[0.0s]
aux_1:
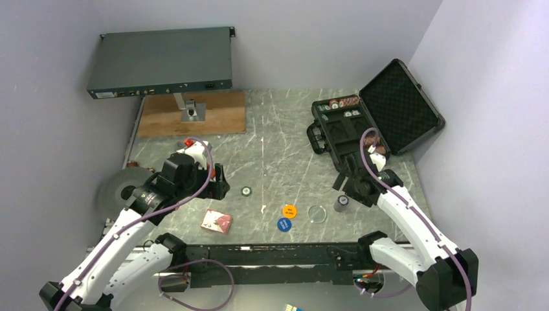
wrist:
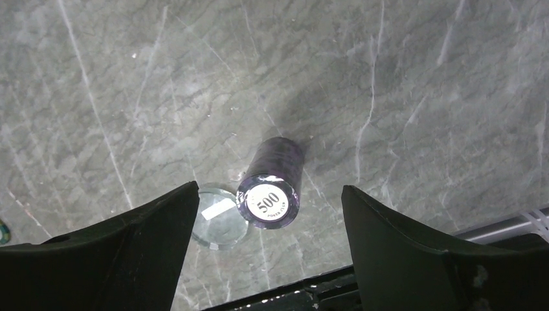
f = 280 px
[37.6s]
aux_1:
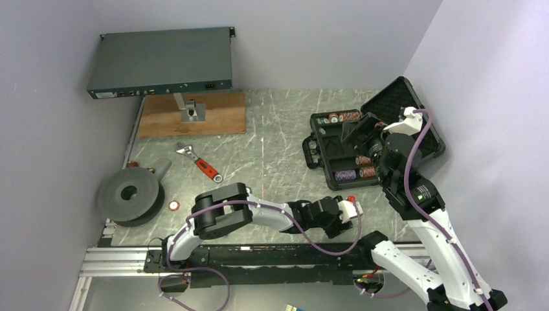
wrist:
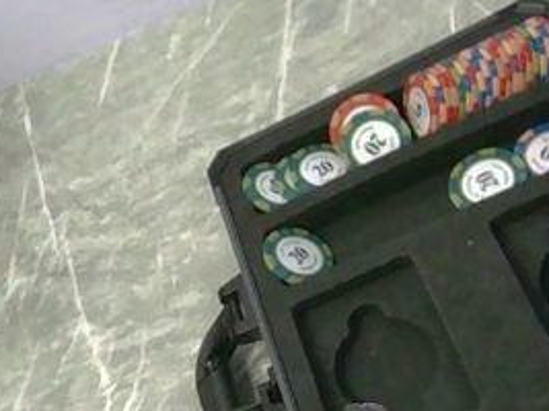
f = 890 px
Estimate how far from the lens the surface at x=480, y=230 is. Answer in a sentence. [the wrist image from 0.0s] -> In camera coordinates, the surface at x=480, y=230 has a depth of 9.2 in.
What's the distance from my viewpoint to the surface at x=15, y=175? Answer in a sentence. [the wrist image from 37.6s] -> The image puts the surface at x=15, y=175 at a depth of 26.9 in.
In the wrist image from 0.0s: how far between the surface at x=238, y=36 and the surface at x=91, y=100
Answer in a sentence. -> The segment joining the surface at x=238, y=36 and the surface at x=91, y=100 has a length of 5.5 in.
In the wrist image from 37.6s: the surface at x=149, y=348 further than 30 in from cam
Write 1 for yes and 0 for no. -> 0
